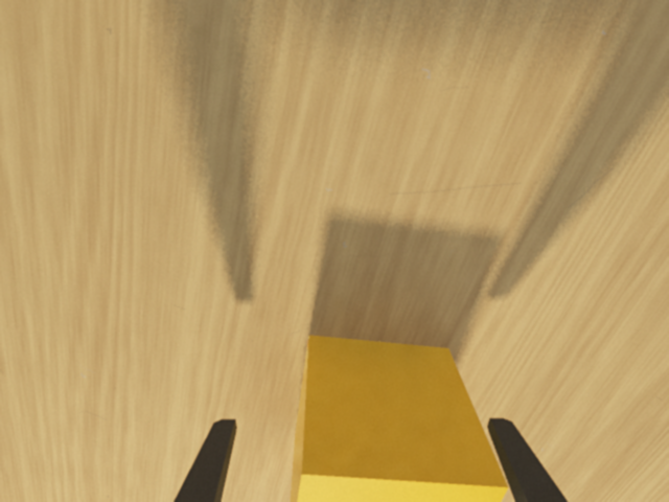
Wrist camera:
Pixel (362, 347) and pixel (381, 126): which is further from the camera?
Pixel (362, 347).
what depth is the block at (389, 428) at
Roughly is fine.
100 mm.
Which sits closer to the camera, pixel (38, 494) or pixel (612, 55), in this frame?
Pixel (612, 55).
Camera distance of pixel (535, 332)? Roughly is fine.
131 mm.
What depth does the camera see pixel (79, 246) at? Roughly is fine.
112 mm.
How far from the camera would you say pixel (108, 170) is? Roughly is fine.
103 mm.
